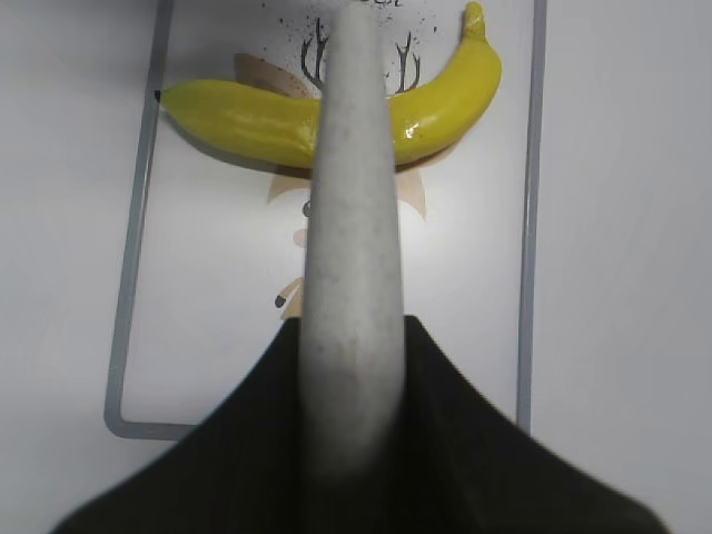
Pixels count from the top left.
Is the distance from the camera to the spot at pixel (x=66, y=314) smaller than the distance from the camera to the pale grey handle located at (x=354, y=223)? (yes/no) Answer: no
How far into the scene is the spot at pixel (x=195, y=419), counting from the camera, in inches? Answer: 11.0 in
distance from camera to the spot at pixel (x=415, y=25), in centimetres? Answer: 31.1 cm
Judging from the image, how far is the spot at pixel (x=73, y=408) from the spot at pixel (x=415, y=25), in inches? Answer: 10.8 in
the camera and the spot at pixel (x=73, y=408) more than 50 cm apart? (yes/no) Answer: no
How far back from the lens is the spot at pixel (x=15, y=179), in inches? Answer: 11.3 in
